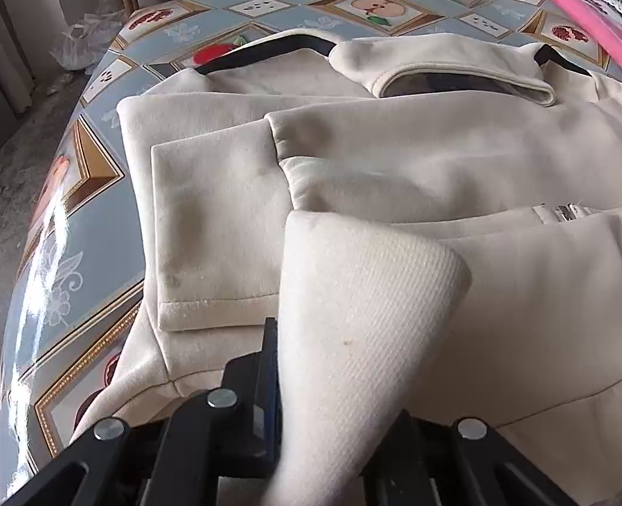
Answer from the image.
### Measured from the camera, is pixel x=45, y=130 farther than pixel x=399, y=245?
yes

### Let me know the depth of pixel x=226, y=282. (Unit: centimeters)
14.4 centimeters

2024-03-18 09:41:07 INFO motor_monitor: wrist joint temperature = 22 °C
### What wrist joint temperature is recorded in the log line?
The recorded wrist joint temperature is 22 °C.

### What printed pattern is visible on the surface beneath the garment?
Framed pictures of fruit

### Of the spot at x=227, y=10 and the cream jacket at x=463, y=172, which lies nearer to the camera?
the cream jacket

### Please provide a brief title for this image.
Gripper Handling a Folded Garment

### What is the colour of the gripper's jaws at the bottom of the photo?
Black

